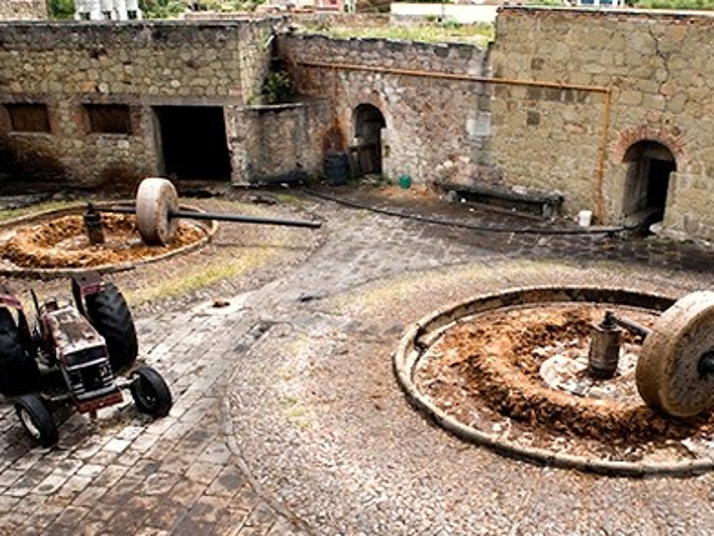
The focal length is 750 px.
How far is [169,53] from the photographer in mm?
18527

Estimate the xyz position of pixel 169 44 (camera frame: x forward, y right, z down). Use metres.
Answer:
(18.43, -4.43, -5.34)

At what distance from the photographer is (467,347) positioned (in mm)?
10589

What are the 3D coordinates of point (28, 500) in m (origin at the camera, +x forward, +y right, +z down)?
(7.90, -3.28, 2.33)

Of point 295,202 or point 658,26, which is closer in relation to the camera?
point 658,26

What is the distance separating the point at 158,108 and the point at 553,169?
32.8 ft

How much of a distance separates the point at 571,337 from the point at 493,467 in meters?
3.72

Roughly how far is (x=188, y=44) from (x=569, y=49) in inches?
355

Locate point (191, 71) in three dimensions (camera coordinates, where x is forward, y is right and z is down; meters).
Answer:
(18.57, -3.95, -4.73)

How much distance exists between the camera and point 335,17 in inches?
997

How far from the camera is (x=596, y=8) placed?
48.6 ft

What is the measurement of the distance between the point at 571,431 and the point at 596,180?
840 cm

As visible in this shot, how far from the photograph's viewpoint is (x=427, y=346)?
35.6ft

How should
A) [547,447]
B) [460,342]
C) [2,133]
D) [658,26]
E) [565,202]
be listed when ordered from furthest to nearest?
[2,133]
[565,202]
[658,26]
[460,342]
[547,447]

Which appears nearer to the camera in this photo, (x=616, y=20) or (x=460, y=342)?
(x=460, y=342)

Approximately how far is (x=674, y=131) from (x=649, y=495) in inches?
360

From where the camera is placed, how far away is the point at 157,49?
18.5 metres

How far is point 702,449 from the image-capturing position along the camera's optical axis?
26.4ft

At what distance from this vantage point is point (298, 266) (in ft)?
46.1

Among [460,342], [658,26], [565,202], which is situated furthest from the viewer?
[565,202]

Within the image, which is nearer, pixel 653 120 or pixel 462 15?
pixel 653 120

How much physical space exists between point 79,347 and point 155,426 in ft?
4.11

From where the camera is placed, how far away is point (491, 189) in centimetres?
1709
